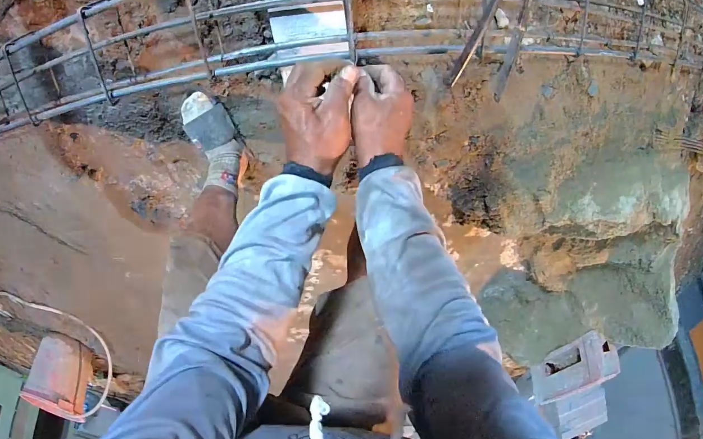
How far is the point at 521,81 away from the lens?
71.7 cm

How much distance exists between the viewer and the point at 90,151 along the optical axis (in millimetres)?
731

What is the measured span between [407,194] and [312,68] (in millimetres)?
154

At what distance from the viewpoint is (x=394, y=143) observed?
0.353m

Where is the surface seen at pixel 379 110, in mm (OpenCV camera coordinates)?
(31, -111, 347)

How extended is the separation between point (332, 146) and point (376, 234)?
0.100m

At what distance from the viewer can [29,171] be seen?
0.745 m

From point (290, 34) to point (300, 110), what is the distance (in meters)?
0.182

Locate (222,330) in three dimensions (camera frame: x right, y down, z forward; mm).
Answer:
(-106, 99, 274)

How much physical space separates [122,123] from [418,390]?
2.719ft

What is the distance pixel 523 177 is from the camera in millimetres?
851

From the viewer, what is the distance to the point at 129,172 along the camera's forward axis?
81.2 cm

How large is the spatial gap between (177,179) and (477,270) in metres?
1.165

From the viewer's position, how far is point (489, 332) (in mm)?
304

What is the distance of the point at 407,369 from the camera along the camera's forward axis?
1.001ft

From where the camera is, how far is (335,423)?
0.448m

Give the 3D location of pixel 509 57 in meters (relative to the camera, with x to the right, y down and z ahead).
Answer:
(0.212, -0.197, 0.377)

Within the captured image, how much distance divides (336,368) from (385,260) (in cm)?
25.7

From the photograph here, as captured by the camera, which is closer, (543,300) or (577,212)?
(577,212)
